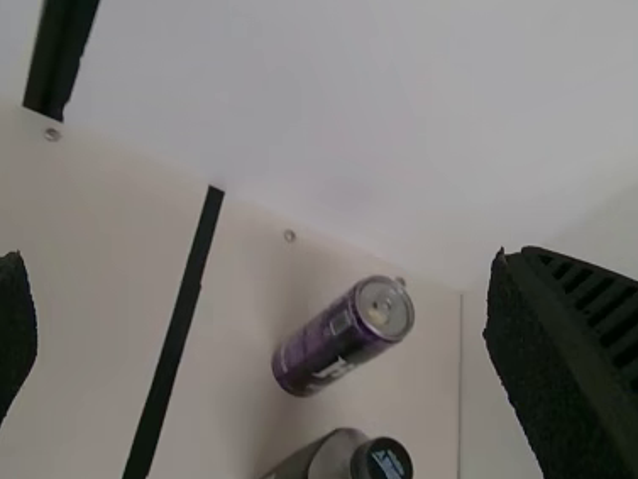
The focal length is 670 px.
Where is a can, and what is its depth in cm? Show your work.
Pixel: (369, 319)
Edge pixels: (325, 309), (359, 364)
Apparent size = √((359 - 325)² + (364 - 309)²) = 65 px
Real size ≈ 5.2 cm
Depth = focal length · real size / apparent size = 670 · 5.2 / 65 = 53.6 cm
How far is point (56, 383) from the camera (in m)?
0.525
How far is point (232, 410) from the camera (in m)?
0.583
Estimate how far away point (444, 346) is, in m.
0.736
